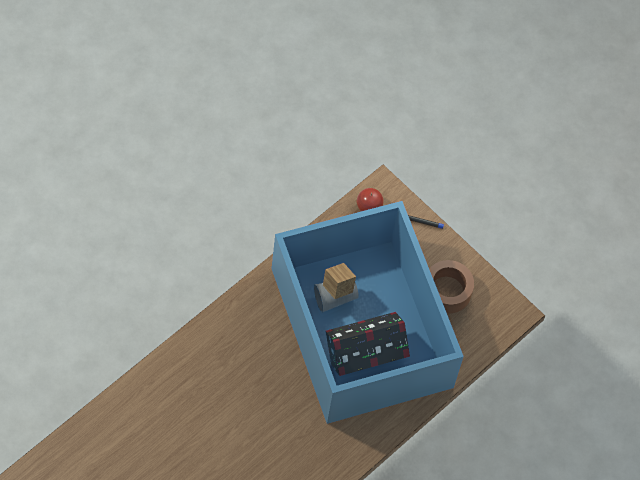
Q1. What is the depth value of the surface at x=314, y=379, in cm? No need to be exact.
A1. 462 cm

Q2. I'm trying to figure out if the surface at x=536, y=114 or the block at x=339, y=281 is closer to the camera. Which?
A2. the block at x=339, y=281

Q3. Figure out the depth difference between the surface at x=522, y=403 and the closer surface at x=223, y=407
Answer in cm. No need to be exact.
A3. 85 cm

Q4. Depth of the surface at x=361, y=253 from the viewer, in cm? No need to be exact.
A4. 482 cm

